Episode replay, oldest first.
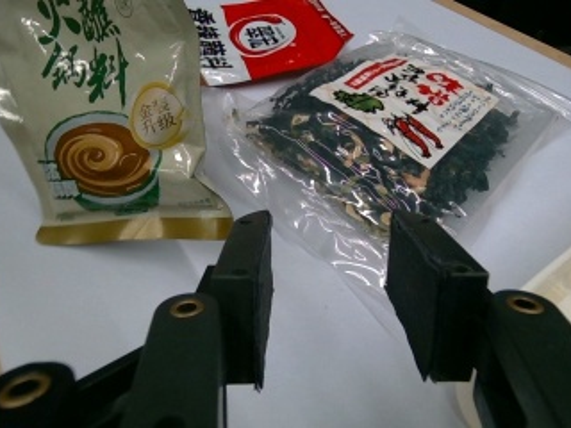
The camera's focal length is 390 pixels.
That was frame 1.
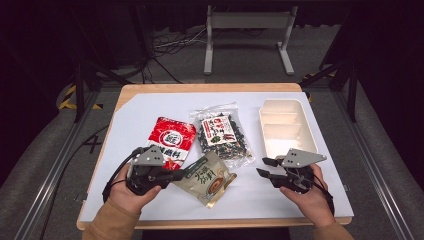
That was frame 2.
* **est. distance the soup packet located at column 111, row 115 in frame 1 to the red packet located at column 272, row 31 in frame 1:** 24.7 cm
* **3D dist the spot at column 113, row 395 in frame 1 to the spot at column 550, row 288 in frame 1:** 19.8 cm
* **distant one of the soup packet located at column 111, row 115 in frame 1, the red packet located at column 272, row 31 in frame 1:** The red packet
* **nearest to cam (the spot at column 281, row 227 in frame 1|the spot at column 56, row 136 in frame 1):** The spot at column 56, row 136 in frame 1
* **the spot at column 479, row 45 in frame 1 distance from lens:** 39.4 cm
